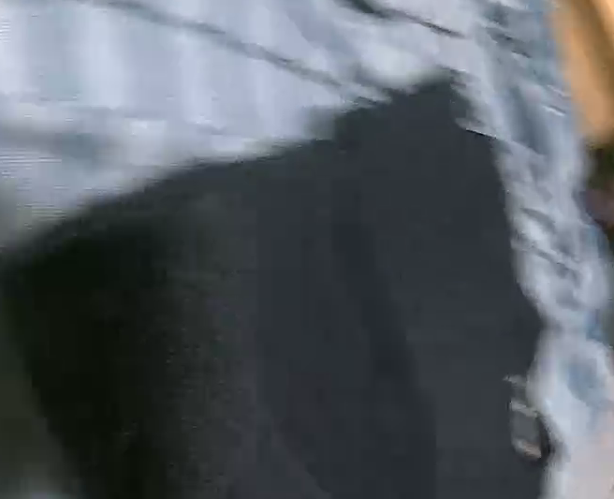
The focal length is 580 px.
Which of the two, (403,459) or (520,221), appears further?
(520,221)

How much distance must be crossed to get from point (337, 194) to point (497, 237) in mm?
186

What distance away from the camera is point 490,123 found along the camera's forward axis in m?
0.467

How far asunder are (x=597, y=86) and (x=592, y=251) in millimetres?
230

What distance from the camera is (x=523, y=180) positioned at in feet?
1.654

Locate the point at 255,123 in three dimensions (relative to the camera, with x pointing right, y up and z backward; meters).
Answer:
(-0.023, 0.061, -0.276)

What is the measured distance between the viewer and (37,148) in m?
0.194

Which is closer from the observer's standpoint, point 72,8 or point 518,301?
point 72,8

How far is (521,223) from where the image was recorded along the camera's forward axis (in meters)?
0.506

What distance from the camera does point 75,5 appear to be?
21.6cm

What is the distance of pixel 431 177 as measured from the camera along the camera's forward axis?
37.9 centimetres

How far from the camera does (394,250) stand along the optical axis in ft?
1.111

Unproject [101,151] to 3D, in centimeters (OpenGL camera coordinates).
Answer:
(-7.7, 4.0, -21.2)

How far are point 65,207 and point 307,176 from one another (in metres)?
0.129

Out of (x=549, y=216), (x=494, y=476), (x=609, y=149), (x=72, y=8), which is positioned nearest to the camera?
(x=72, y=8)

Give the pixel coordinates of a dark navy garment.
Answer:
[261, 329]

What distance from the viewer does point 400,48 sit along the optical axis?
1.200 ft

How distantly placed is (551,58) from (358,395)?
52.3cm
